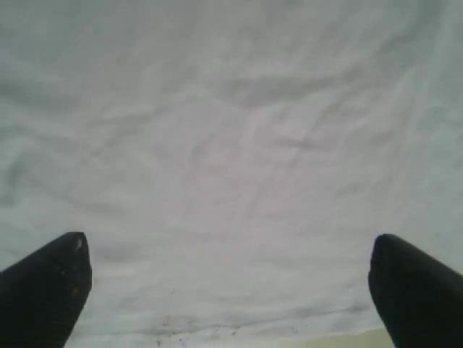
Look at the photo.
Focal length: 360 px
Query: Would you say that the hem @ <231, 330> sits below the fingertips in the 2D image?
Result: yes
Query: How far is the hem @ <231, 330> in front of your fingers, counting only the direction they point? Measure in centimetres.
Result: 8.5cm
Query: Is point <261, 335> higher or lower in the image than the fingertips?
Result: lower
